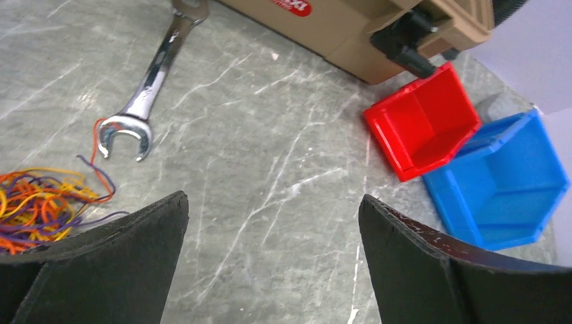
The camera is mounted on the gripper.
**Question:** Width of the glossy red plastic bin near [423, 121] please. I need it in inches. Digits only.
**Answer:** 4.8

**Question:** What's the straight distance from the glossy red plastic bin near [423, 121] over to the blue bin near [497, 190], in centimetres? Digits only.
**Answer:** 23.3

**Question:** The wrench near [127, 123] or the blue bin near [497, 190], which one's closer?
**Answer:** wrench

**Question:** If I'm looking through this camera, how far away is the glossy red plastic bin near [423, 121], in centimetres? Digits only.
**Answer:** 52.6

